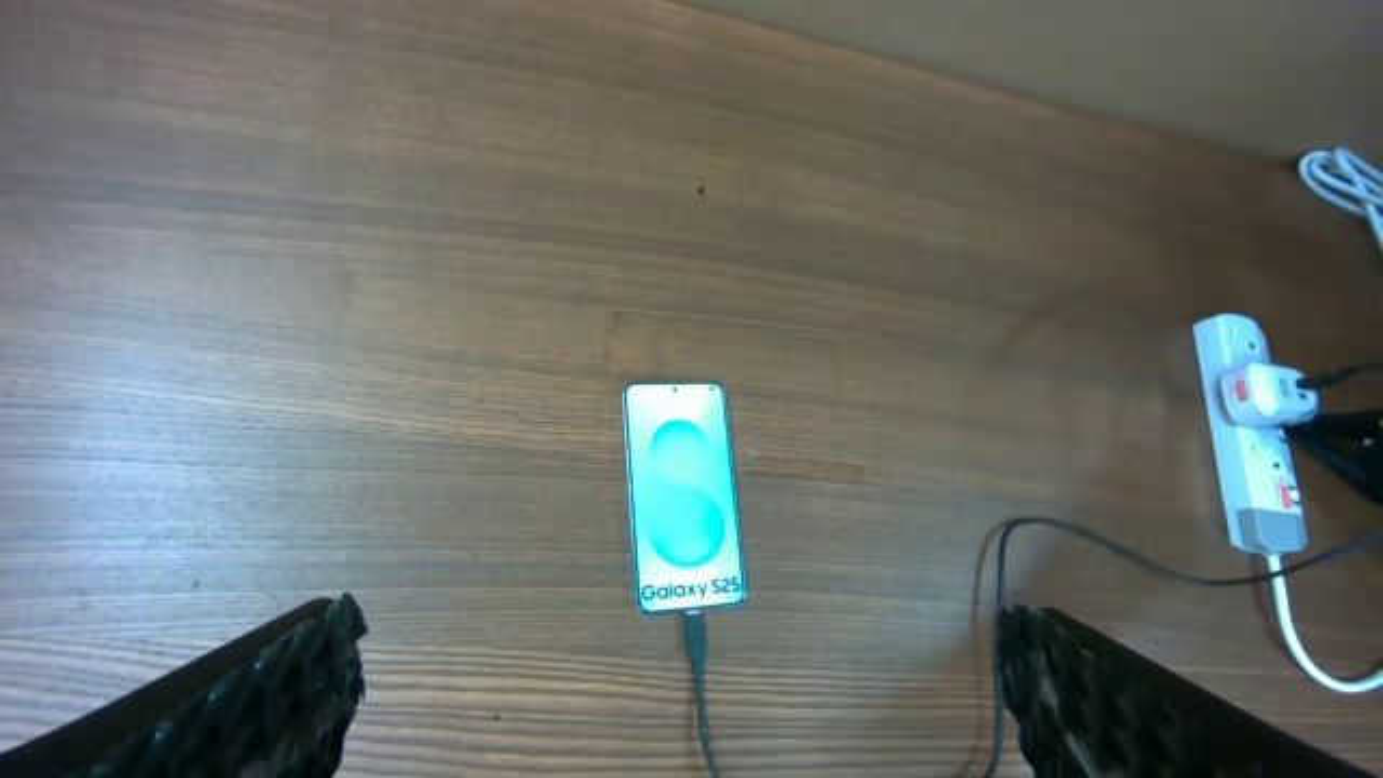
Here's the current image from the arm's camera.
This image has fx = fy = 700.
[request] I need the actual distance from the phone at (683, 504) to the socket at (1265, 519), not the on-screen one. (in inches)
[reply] 18.9 in
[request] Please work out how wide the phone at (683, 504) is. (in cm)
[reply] 7.1 cm
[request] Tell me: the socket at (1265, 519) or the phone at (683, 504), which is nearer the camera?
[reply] the phone
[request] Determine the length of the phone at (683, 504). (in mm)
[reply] 145 mm
